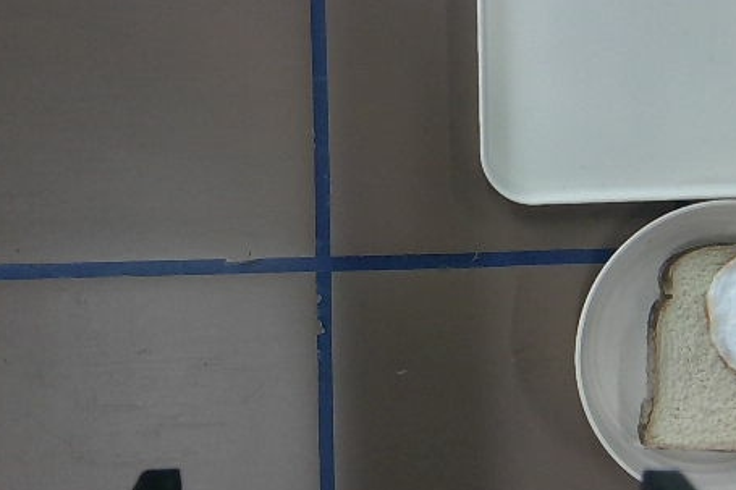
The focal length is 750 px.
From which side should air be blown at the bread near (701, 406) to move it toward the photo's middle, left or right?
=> Right.
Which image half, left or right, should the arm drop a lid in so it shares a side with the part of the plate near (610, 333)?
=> Right.
